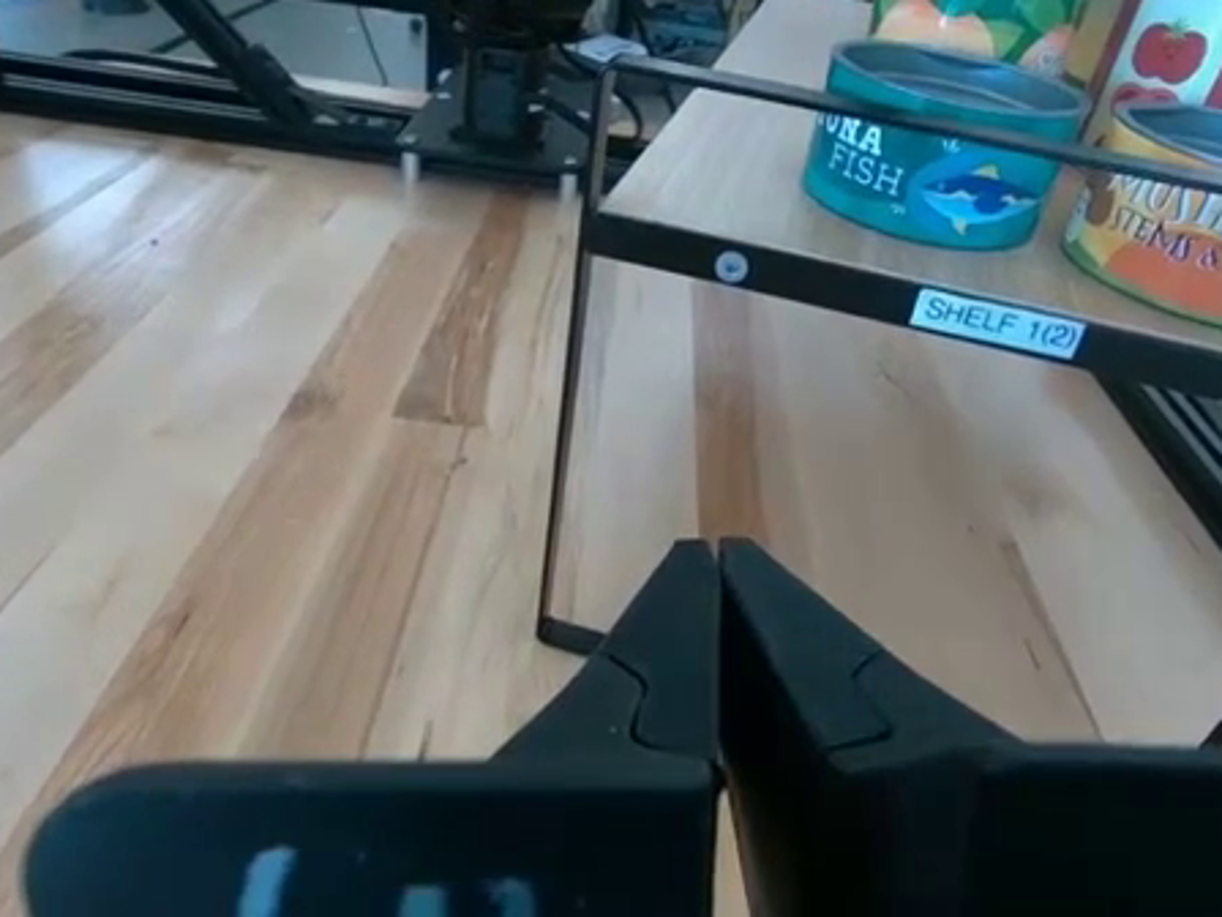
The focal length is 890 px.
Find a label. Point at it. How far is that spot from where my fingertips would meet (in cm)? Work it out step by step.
Where the fingertips would meet: at (708, 585), depth ≈ 10.9 cm
Label: at (999, 323), depth ≈ 19.5 cm
Forward = object depth - fingertip depth = 19.5 - 10.9 = 8.6 cm
Right of the fingertips ≈ 7.2 cm
Down from the fingertips ≈ -4.3 cm
Distance = sqrt(forward^2 + right^2 + down^2) = sqrt(8.6^2 + 7.2^2 + (-4.3)^2) = 12.0 cm
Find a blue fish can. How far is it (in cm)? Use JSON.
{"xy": [953, 151], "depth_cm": 20.1}
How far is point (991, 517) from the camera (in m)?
0.375
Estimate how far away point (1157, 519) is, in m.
0.388
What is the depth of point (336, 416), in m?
0.375
